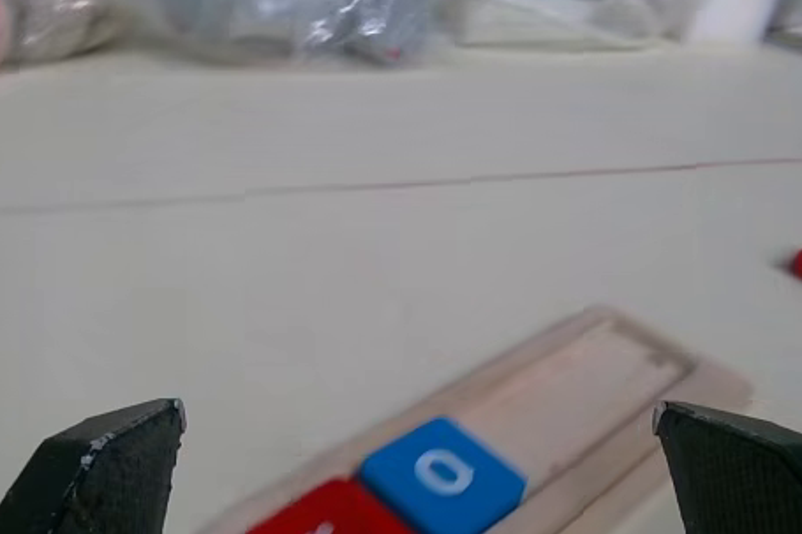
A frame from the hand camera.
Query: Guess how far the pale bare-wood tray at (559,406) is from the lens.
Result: 8.4 in
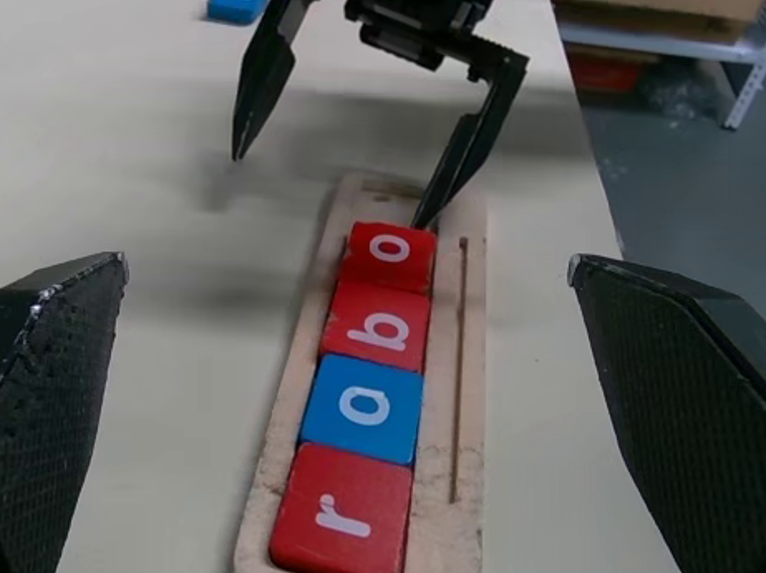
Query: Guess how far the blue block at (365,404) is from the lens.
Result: 7.5 in
